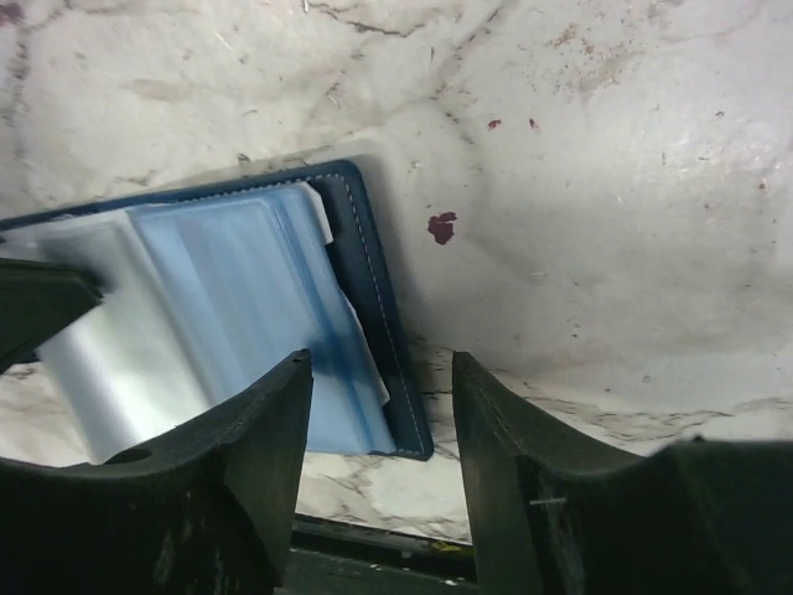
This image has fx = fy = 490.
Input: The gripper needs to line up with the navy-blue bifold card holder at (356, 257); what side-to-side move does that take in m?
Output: 0.006 metres to the left
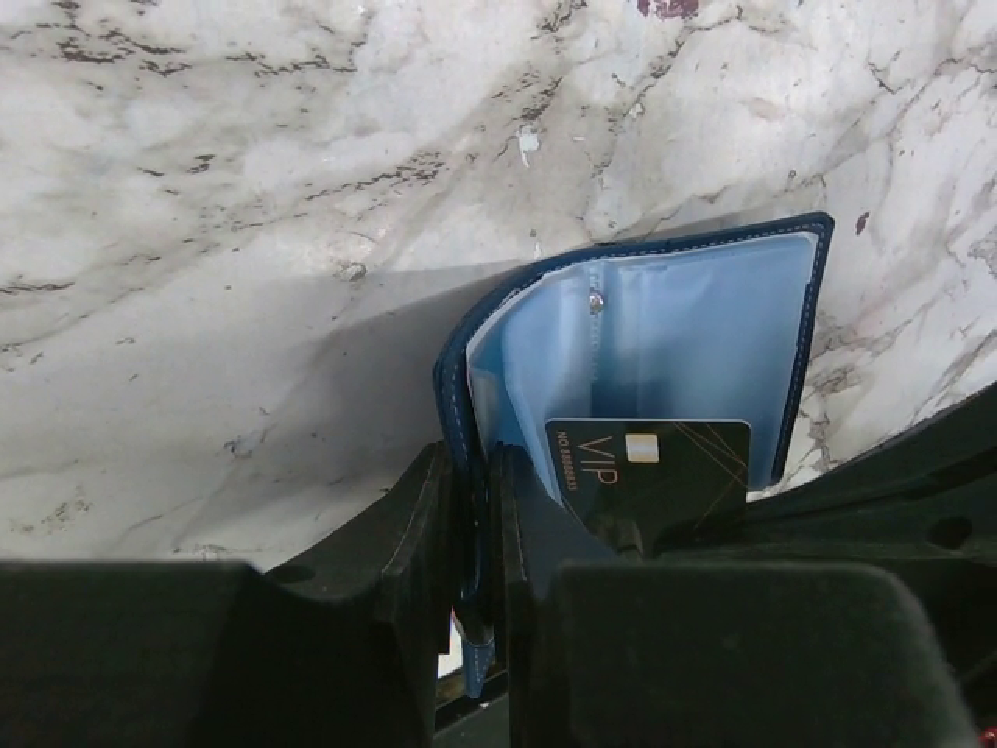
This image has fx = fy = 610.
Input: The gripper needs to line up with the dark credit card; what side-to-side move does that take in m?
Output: 0.047 metres to the right
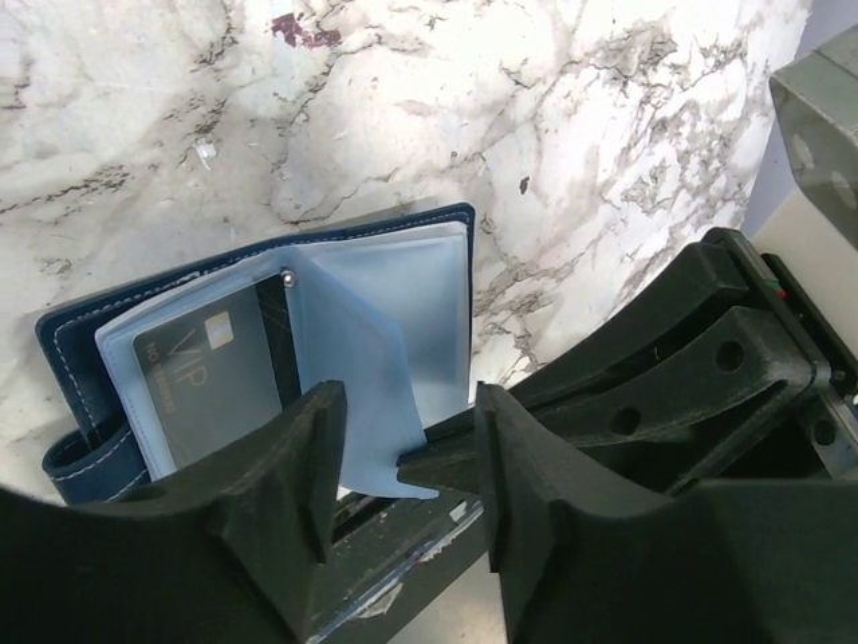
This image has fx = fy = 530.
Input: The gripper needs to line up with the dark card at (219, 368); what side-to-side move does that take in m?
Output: 0.064 metres to the left
